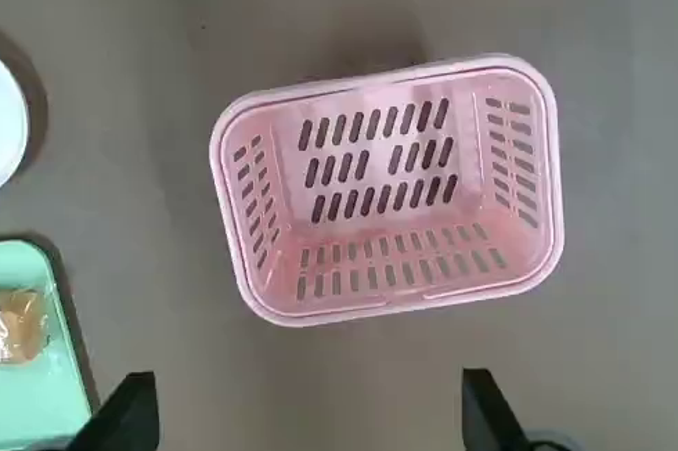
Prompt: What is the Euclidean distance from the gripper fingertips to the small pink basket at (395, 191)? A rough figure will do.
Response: Around 44 cm.

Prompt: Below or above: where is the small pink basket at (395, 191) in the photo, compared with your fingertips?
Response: Above.

